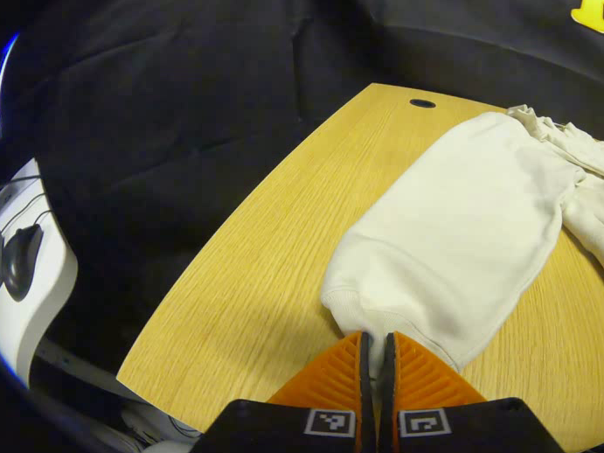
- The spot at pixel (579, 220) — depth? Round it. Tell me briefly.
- 16 centimeters or so.
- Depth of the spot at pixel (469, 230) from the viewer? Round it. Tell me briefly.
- Maybe 18 centimeters.
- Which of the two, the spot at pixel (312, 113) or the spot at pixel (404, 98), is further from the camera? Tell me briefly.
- That's the spot at pixel (312, 113).
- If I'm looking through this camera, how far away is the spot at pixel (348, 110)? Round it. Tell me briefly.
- The spot at pixel (348, 110) sits about 43 centimeters away.
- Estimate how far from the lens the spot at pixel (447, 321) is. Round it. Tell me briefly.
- I'd estimate 13 centimeters.
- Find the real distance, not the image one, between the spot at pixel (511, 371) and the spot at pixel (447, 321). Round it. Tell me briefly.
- I'd say 6 centimeters.
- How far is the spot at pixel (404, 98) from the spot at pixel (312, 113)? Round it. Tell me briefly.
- Close to 34 centimeters.
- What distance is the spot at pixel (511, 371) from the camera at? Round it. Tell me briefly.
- The camera is 11 centimeters from the spot at pixel (511, 371).
